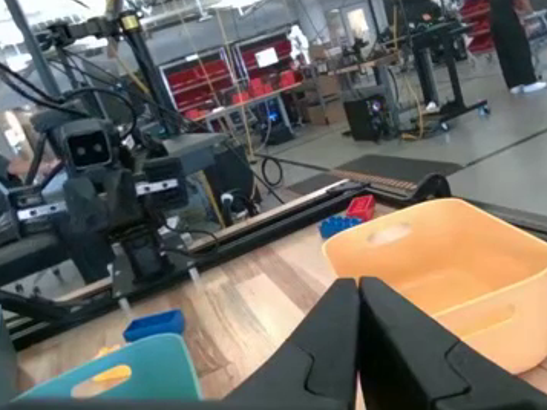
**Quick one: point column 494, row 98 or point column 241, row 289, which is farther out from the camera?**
Point column 494, row 98

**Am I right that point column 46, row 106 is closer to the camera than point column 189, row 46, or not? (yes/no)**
Yes

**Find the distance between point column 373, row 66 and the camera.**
4.97 metres

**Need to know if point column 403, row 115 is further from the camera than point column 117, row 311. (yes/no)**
Yes

